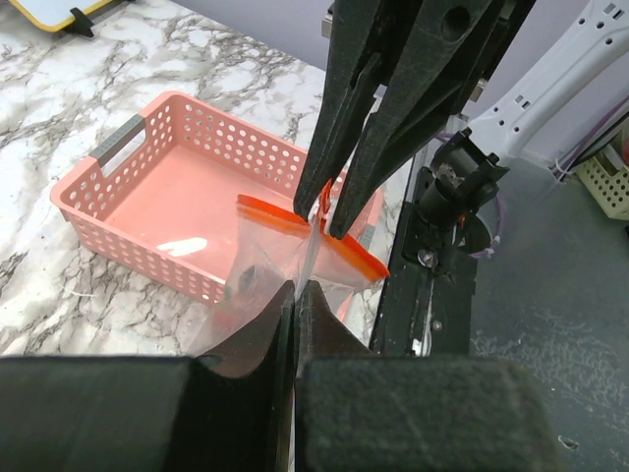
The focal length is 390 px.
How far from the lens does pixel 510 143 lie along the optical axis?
0.438 m

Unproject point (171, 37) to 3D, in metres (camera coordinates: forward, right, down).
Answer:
(0.657, -0.252, -0.350)

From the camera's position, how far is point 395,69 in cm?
13.0

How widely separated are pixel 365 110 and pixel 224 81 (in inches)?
22.45

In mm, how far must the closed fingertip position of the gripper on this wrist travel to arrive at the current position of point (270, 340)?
64

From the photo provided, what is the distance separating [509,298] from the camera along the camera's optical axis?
0.542 meters

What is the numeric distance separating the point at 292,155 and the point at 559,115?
54.1 cm

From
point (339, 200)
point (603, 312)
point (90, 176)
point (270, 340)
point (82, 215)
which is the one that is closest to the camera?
point (270, 340)

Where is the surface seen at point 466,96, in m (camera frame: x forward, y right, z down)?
(0.160, 0.062, -0.060)

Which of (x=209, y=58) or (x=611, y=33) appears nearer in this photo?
(x=611, y=33)

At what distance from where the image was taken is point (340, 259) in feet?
0.560

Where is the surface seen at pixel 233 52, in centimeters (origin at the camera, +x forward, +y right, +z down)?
(68.4, -15.1, -33.7)

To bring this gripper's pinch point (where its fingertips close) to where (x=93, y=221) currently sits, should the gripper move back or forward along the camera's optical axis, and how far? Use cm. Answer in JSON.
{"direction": "forward", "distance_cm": 19.2}

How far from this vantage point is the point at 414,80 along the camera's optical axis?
0.120m

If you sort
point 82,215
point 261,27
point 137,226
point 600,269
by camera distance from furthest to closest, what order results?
point 261,27 > point 600,269 > point 137,226 > point 82,215

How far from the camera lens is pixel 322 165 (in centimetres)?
14.0

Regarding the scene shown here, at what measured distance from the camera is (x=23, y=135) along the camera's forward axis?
0.467 metres

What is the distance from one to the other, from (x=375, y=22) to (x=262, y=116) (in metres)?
0.518

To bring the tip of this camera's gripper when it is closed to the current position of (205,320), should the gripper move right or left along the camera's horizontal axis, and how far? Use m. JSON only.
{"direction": "left", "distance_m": 0.109}

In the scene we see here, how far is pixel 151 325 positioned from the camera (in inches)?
15.22

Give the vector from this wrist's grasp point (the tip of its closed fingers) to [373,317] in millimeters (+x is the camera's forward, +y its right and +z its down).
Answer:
(318, 75, 73)

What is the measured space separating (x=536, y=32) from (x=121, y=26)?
69.1 centimetres

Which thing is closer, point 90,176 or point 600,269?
point 90,176

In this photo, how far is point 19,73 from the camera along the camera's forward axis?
518mm

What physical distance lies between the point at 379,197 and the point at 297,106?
27.6 centimetres

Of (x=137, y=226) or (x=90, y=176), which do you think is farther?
(x=137, y=226)

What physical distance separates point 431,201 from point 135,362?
54.8cm
